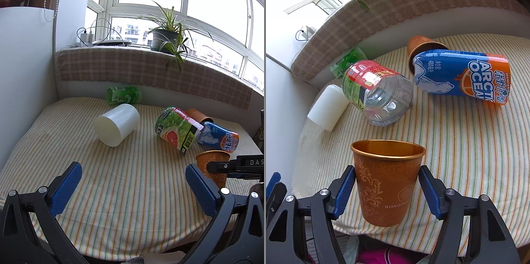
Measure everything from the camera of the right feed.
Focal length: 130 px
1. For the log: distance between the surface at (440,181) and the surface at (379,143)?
About 0.079 metres.
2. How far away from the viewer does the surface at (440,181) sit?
About 0.089 metres.
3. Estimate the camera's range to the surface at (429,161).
About 0.149 metres.
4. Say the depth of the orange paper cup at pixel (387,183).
About 0.089 metres.
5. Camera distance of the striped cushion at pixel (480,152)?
About 0.123 metres.
